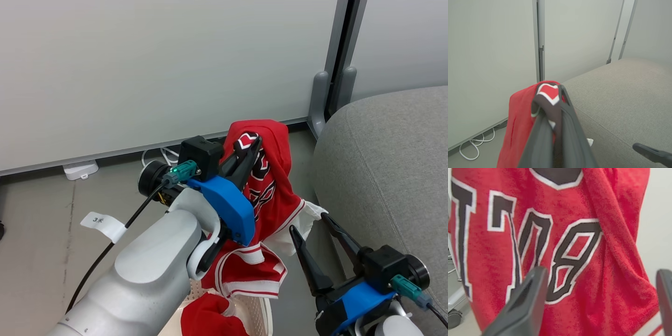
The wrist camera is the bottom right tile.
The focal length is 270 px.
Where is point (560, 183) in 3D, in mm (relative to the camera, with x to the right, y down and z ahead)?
(0, -37, 149)

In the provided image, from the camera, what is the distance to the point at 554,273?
0.16 meters

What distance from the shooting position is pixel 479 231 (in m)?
0.15

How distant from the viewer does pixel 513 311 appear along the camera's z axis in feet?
0.28

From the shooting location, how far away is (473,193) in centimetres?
14.7

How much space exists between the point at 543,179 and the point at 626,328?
10.2 centimetres

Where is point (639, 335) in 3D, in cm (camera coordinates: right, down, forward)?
(5.0, 5.3, 16.5)

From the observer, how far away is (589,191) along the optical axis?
0.15m

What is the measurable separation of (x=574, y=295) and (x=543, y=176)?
71 mm

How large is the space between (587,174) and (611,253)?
46 mm

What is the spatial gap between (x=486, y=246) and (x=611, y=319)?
3.35 inches

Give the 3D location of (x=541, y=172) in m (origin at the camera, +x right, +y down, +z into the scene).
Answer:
(-0.009, -0.042, 0.148)

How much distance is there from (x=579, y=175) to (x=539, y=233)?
0.128 ft

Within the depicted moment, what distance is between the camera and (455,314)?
92.1 centimetres

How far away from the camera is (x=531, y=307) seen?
0.284 ft

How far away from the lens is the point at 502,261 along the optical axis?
15.3 centimetres

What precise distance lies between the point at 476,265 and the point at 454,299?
33.81 inches

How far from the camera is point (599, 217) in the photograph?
14.9 centimetres
